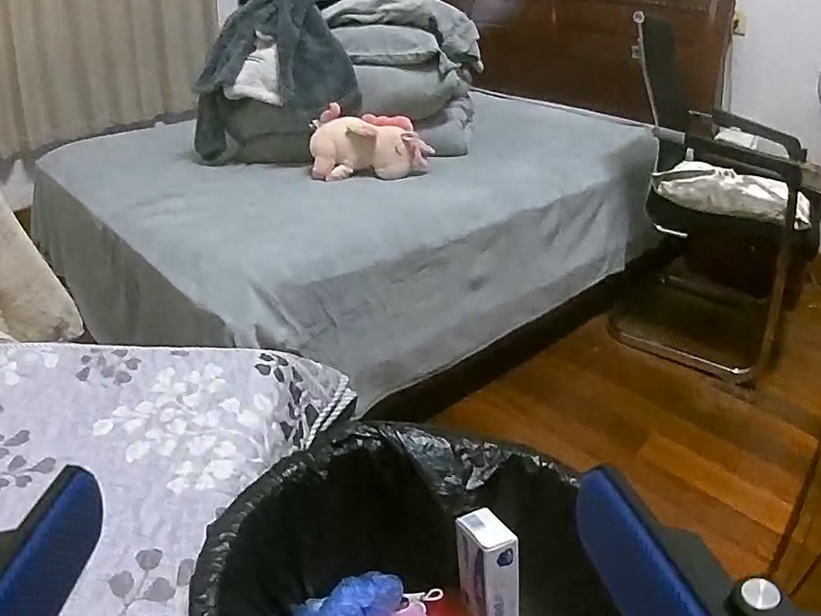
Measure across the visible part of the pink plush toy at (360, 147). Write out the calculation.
Real span ~ 29.8 cm
Edge pixels: (311, 138), (426, 161)
Apparent span = sqrt((426 - 311)**2 + (161 - 138)**2) = 117 px
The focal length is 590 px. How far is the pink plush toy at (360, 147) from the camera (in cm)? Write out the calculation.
Distance = focal length * real span / apparent span = 590 * 29.8 / 117 = 150.3 cm
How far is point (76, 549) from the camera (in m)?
0.098
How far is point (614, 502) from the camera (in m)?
0.100
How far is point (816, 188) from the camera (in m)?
1.406
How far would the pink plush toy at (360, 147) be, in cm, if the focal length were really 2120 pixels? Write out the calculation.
Distance = focal length * real span / apparent span = 2120 * 29.8 / 117 = 540.0 cm
